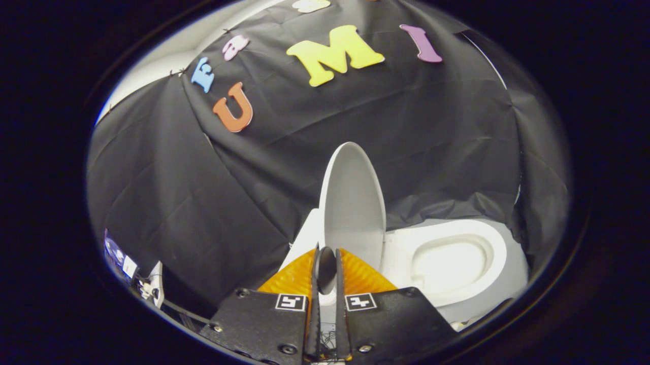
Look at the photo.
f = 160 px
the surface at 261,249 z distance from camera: 113.5 cm
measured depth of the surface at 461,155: 73.9 cm
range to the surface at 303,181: 109.4 cm
